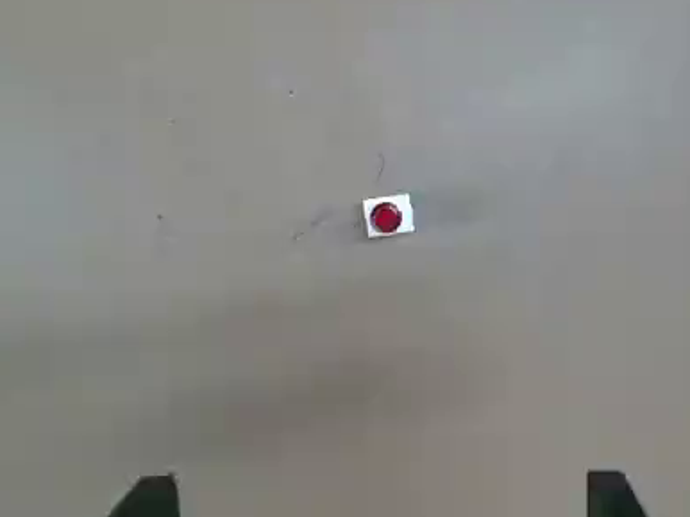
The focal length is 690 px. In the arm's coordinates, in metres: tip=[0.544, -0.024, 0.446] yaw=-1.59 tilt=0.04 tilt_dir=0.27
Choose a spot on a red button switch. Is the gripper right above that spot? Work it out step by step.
Red button switch: at (387, 219)
Going straight down, the gripper lands at: (426, 260)
Error right in the image ≈ -0.027 m
Error up in the image ≈ 0.040 m
Image right, in the arm's axes = (cos(yaw), sin(yaw)) = (cos(-1.59), sin(-1.59)) = (-0.019, -1.000)
Image up, in the arm's axes = (-sin(yaw), cos(yaw)) = (1.000, -0.019)
Move = error right × image right + error up × image up = -0.027 × (-0.019, -1.000) + 0.040 × (1.000, -0.019) = (0.041, 0.026) m
Target = tip + move = (0.544, -0.024) + (0.041, 0.026) = (0.585, 0.002) m
Distance to move = √(0.041² + 0.026²) = 0.049 m
Lined up (within 0.02 m)? 0.049 ≥ 0.02, so no
